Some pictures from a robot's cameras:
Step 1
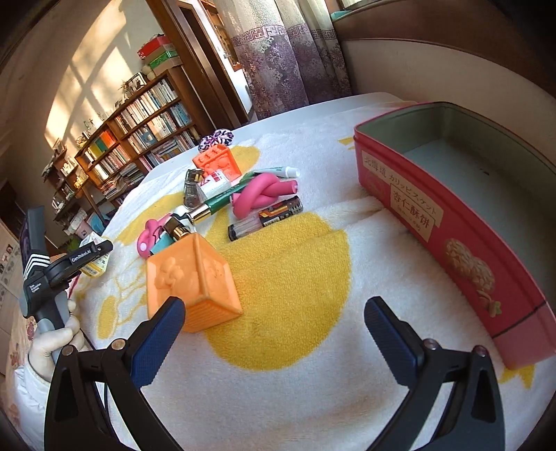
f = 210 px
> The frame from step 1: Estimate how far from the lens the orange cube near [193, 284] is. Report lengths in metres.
0.128 meters
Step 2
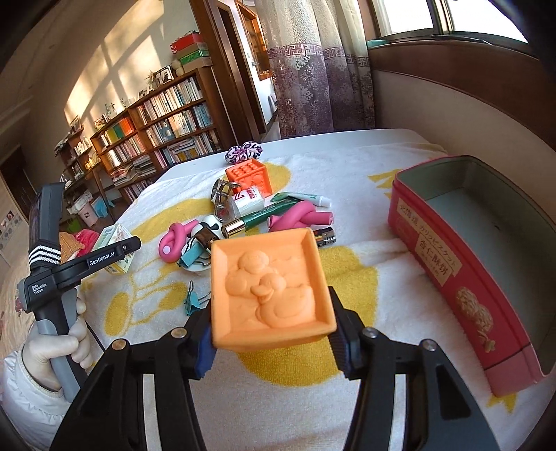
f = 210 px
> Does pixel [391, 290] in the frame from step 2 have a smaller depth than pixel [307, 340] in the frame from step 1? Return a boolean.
false
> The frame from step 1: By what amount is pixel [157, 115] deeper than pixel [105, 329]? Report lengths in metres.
1.192 meters
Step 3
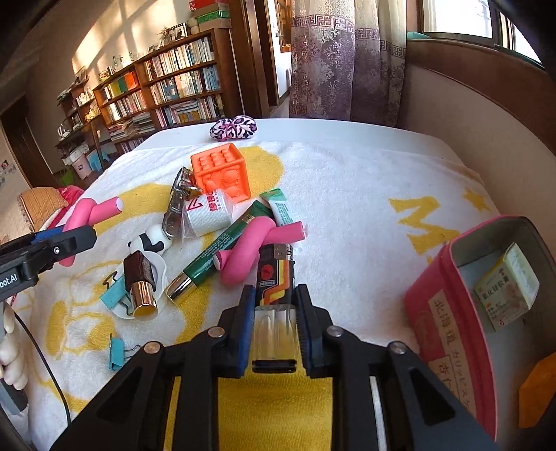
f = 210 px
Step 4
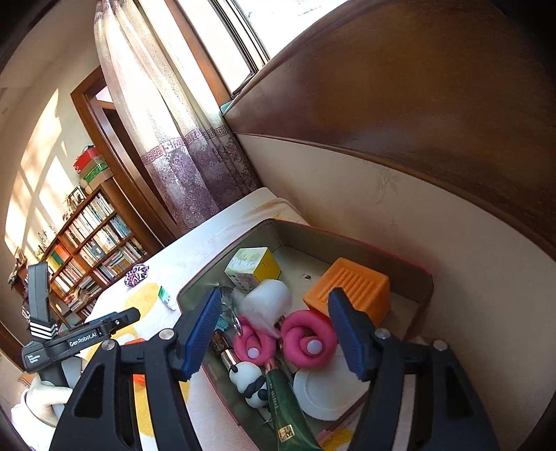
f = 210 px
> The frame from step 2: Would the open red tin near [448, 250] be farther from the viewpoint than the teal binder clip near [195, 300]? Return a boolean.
false
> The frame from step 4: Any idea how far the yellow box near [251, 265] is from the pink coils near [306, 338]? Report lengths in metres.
0.123 meters
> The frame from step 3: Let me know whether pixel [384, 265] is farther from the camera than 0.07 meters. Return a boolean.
true
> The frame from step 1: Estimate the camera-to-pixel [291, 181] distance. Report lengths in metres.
0.218 meters
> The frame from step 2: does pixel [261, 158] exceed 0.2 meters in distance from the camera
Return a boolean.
true
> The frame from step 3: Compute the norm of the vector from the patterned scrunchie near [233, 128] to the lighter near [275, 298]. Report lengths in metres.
0.341 meters
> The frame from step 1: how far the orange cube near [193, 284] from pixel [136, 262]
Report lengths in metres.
0.211 meters
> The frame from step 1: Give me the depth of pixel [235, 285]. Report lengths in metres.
0.177 meters
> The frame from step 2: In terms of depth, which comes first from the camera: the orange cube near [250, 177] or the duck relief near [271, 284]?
the duck relief
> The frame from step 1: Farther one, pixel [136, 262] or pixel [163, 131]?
pixel [163, 131]
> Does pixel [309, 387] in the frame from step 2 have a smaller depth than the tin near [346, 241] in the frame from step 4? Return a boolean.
true
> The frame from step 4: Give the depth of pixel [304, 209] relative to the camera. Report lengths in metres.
0.495 meters
